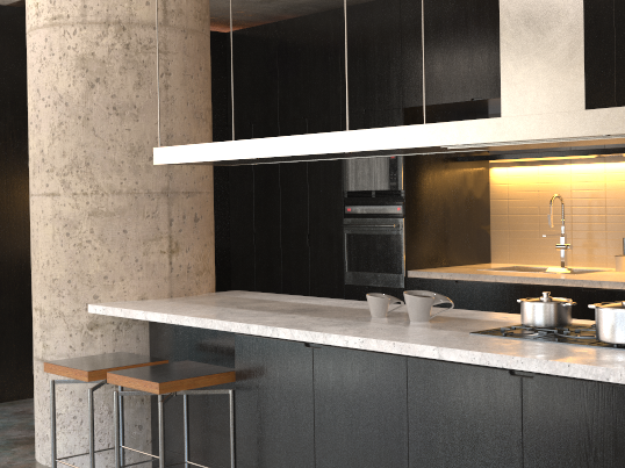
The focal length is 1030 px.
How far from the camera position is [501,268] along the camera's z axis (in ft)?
25.6

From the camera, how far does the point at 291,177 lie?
869 centimetres

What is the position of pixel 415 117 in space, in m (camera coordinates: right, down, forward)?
(0.78, -0.88, 7.76)

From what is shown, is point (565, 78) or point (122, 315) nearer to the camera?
point (565, 78)

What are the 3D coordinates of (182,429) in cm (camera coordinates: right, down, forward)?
(-70, 106, 567)

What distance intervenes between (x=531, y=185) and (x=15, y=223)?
4003mm

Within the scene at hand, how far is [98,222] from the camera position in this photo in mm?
5829

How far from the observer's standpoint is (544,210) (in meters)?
7.94

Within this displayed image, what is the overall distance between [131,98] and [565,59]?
292 cm

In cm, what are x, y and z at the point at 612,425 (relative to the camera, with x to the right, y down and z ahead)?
(95, 60, 321)

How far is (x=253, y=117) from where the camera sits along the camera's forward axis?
29.7 feet

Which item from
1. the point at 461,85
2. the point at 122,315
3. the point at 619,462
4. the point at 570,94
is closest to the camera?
the point at 619,462

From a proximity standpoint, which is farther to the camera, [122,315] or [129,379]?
[122,315]

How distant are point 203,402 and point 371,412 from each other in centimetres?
167

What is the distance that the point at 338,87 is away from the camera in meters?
8.20

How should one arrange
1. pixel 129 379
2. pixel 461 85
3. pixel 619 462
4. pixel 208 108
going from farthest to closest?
pixel 461 85 → pixel 208 108 → pixel 129 379 → pixel 619 462

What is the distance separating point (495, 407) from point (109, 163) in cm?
303

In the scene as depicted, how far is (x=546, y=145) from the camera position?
3964 mm

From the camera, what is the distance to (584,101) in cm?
357

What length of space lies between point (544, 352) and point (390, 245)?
4278 millimetres

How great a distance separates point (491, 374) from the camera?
3574mm

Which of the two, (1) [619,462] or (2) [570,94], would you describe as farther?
(2) [570,94]

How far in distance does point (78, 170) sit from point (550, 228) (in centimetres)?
378
